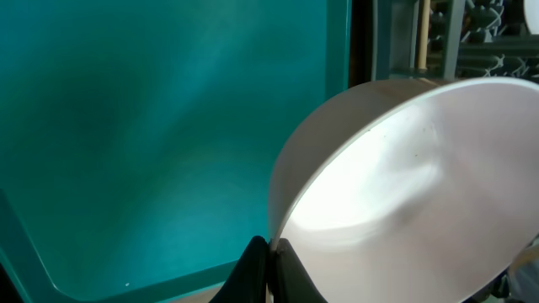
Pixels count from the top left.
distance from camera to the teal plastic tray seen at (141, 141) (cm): 22
